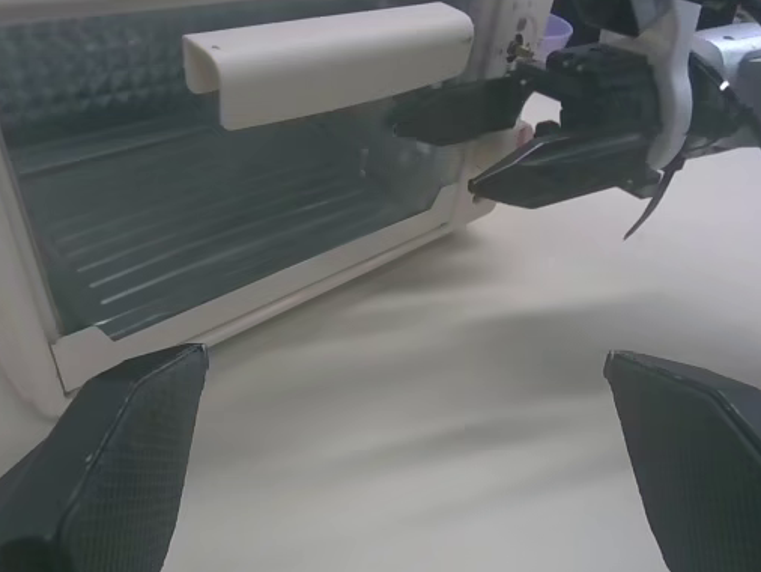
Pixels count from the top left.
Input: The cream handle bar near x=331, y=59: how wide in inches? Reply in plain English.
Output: About 1.2 inches.
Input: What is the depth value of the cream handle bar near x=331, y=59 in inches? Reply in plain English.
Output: It's about 8.0 inches away.
